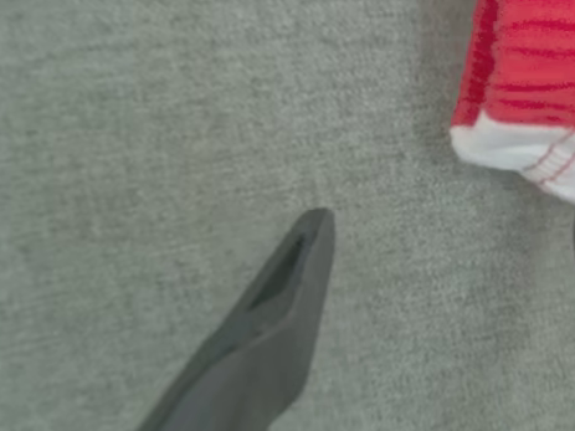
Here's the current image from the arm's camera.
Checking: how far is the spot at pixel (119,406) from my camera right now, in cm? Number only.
10.6
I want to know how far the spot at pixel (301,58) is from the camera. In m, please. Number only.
0.102
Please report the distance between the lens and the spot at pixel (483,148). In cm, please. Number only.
9.8
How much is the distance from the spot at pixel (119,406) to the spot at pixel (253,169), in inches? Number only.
1.6
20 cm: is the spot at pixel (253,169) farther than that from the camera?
Nope.
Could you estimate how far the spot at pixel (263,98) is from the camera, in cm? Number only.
10.3
